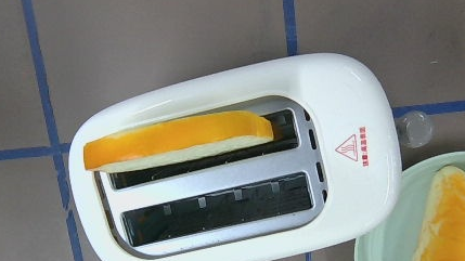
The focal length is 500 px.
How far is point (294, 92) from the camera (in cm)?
31.3
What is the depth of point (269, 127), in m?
0.317
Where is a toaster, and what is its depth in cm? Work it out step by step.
Pixel: (309, 190)
Endpoints: (76, 206), (396, 130)
Size in the image = √((396 - 76)² + (206 - 130)²) = 329 px
Actual size ≈ 21.8 cm
Distance from the camera = focal length × actual size / size in the image = 500 × 21.8 / 329 = 33.1 cm
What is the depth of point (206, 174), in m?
0.334
